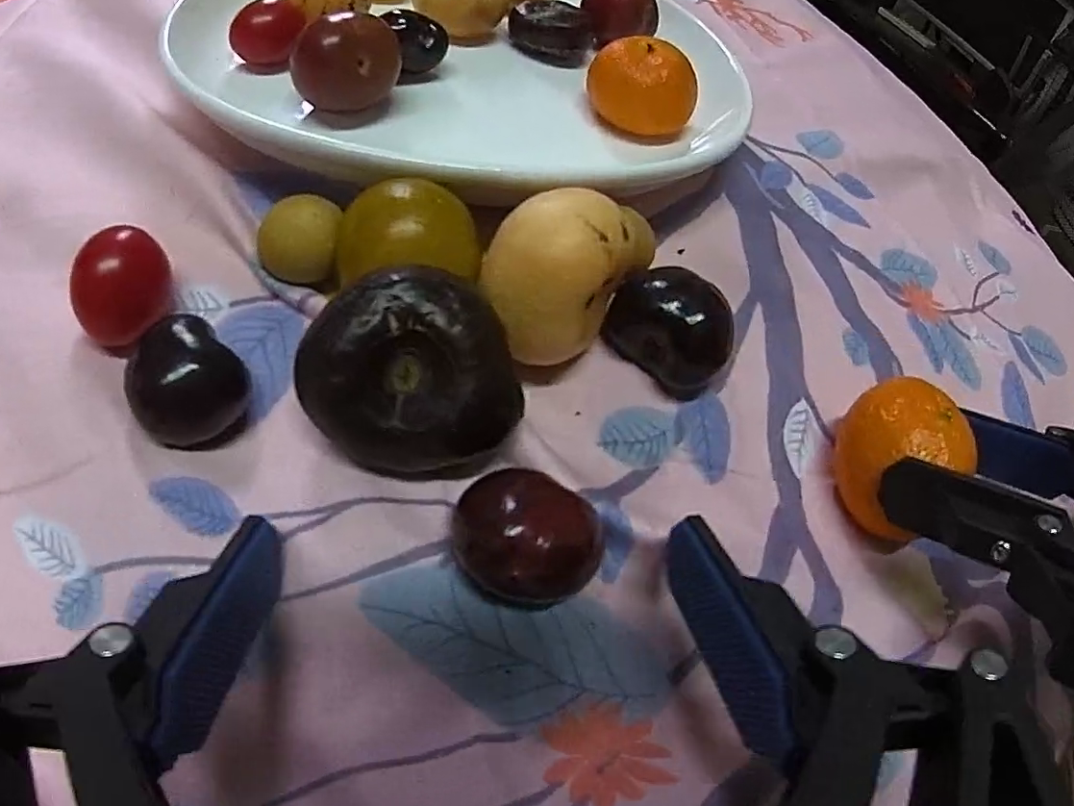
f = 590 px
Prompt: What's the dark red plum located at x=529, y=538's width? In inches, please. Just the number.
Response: 1.2

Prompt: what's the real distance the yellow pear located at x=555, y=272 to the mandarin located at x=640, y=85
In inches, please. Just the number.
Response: 4.8

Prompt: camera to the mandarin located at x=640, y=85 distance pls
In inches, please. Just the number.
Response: 7.9

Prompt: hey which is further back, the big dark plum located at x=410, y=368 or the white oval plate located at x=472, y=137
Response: white oval plate

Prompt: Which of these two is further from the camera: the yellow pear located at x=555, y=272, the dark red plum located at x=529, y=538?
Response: yellow pear

